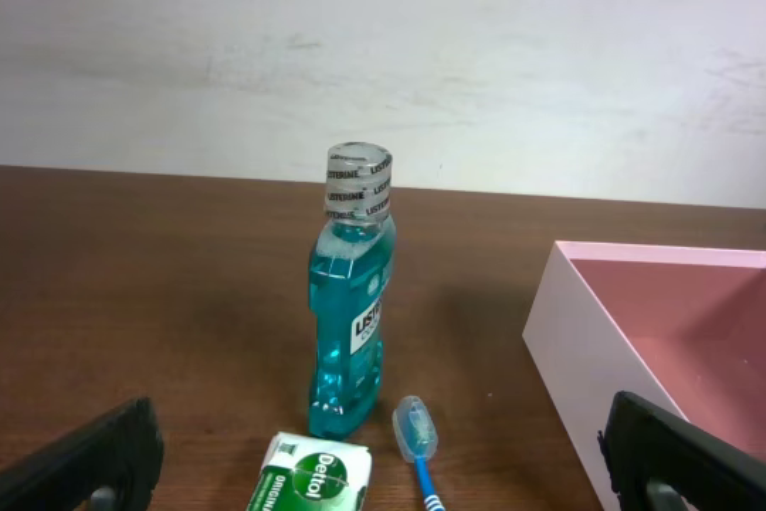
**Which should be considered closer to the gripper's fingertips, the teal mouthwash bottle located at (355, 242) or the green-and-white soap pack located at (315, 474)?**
teal mouthwash bottle

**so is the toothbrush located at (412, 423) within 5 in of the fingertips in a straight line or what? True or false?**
false

